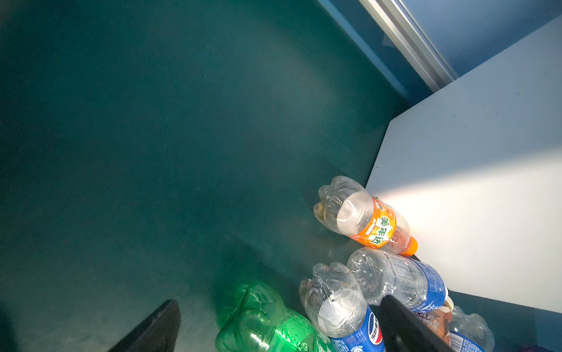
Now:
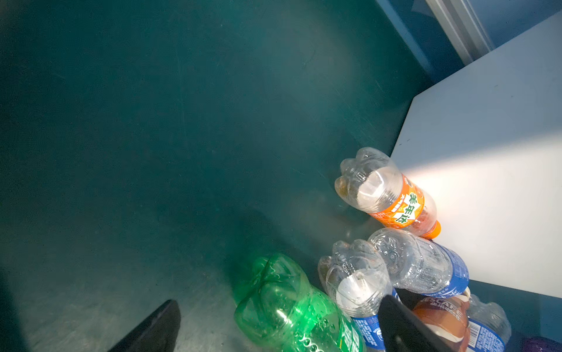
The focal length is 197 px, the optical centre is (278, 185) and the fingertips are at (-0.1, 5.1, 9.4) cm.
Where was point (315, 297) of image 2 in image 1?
[290, 321]
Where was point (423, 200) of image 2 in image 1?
[395, 221]
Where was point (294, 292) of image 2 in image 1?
[268, 318]
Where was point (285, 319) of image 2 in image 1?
[261, 343]
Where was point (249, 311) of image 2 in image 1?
[229, 337]
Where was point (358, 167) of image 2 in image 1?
[332, 195]
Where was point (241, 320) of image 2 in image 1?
[223, 345]
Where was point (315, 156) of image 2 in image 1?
[295, 184]
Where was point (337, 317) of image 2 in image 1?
[311, 339]
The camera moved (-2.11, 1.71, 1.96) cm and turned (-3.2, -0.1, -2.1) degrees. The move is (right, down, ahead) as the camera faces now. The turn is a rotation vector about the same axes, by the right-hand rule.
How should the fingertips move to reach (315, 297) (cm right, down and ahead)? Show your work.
Match in image 1: (290, 321)
Lens distortion: small
Without the rotation = (290, 321) rotated by (3.2, 0.1, 2.1) degrees = (285, 306)
Disparity in x = 285 − 315 = -30 px
Pixels from centre = 285 − 278 = 7 px
Depth = (focal length × move right − pixels from centre × move ahead) ÷ disparity = (197 × (-2.11) − 7 × 1.96) ÷ (-30) = (-415.67 − 13.72) ÷ (-30) = -429.39 ÷ (-30) = 14.3 cm
Right of the camera ≈ 2.7 cm
Down from the camera ≈ 7.5 cm
Offset = (right, down, depth) − fingertips = (2.7, 7.5, 14.3) − (-0.1, 5.1, 9.4) = (2.8, 2.4, 4.9) cm
Would the fingertips close on that exact spot? no
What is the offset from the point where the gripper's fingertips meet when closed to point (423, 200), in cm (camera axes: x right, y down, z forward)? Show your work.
Match in image 1: (395, 221)
Lens distortion: small
Without the rotation = (395, 221) rotated by (3.2, 0.1, 2.1) degrees = (393, 214)
Disparity in x = 393 − 423 = -30 px
Pixels from centre = 393 − 278 = 115 px
Depth = (focal length × move right − pixels from centre × move ahead) ÷ disparity = (197 × (-2.11) − 115 × 1.96) ÷ (-30) = (-415.67 − 225.4) ÷ (-30) = -641.07 ÷ (-30) = 21.4 cm
Right of the camera ≈ 15.9 cm
Down from the camera ≈ 1.4 cm
Offset = (right, down, depth) − fingertips = (15.9, 1.4, 21.4) − (-0.1, 5.1, 9.4) = (16.0, -3.7, 12.0) cm
Would the fingertips close on that exact spot? no
